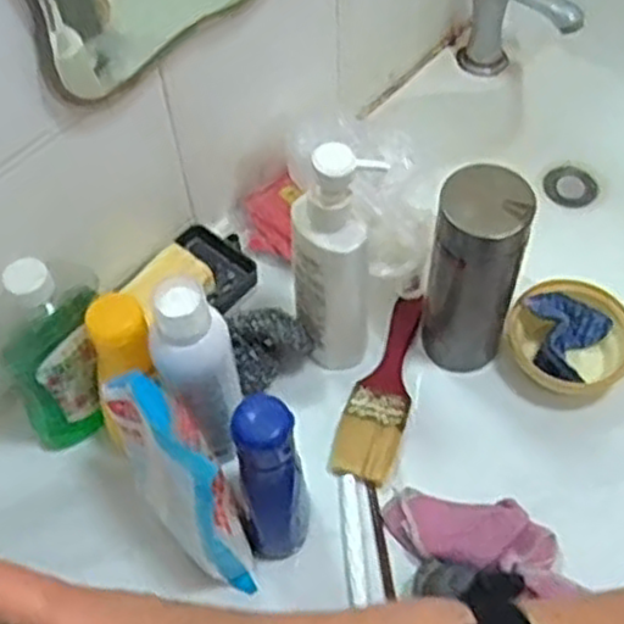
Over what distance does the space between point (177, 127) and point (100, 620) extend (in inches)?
18.42

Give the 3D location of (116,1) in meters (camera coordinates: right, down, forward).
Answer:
(-0.262, -0.415, 1.149)

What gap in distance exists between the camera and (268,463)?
1.864 feet

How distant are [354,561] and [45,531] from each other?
0.24 m

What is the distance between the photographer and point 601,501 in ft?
2.25

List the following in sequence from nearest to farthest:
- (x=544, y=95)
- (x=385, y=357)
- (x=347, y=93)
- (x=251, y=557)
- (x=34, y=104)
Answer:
(x=34, y=104) < (x=251, y=557) < (x=385, y=357) < (x=347, y=93) < (x=544, y=95)

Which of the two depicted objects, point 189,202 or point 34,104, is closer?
point 34,104

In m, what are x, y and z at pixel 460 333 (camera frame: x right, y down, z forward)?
(0.116, 0.016, 0.684)

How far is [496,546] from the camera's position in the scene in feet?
1.98

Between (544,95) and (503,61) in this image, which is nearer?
(503,61)

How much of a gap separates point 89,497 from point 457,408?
299 mm

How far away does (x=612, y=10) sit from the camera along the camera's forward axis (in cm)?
105.0

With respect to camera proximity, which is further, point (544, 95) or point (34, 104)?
point (544, 95)

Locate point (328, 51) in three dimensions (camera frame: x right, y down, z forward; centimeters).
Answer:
(1.6, -24.6, 80.9)

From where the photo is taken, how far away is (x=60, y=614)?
0.976 feet

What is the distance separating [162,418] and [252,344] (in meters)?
0.16

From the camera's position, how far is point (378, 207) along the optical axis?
2.219 ft

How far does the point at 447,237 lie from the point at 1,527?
1.325 feet

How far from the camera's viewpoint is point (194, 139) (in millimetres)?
724

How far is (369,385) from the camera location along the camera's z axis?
708mm

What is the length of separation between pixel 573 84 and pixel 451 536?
2.153 ft

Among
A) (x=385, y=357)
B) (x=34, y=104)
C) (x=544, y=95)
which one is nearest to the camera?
(x=34, y=104)

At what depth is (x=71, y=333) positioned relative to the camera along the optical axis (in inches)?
24.19
